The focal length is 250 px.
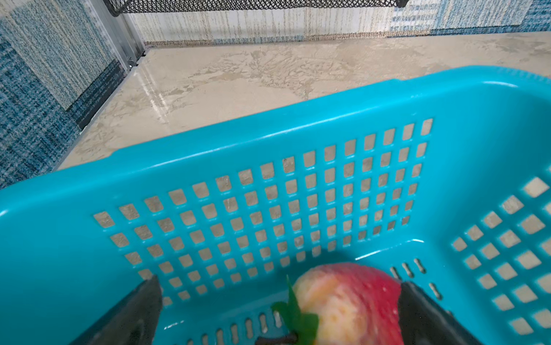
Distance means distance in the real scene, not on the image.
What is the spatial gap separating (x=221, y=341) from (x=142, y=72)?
34.3 cm

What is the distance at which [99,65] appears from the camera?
382 mm

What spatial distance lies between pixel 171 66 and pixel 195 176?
0.31m

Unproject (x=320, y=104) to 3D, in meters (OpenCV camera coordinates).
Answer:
(0.021, -0.030, 0.112)

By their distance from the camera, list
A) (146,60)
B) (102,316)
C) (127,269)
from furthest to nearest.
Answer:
(146,60), (127,269), (102,316)

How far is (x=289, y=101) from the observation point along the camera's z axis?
0.28 m

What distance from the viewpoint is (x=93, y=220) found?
4.25 inches

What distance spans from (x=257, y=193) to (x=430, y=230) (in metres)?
0.13

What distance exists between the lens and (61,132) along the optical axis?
0.33 metres

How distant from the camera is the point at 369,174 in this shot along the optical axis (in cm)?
13.3

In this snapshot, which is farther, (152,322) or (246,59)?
(246,59)

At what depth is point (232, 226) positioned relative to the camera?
0.415 ft

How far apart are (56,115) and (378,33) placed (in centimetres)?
47.7

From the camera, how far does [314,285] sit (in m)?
0.12

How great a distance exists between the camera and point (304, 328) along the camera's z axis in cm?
11.5

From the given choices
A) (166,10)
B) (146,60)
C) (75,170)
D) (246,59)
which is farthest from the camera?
(146,60)

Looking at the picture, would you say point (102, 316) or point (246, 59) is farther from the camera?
point (246, 59)

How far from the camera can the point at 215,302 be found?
0.507 feet

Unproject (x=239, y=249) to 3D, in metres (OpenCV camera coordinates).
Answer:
(-0.020, 0.038, 0.136)

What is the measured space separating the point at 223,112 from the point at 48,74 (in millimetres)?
233

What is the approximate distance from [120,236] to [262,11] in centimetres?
36.4

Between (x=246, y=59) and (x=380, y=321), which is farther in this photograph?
(x=246, y=59)

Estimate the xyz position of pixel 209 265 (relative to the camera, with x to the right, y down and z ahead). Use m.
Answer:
(-0.036, 0.046, 0.137)
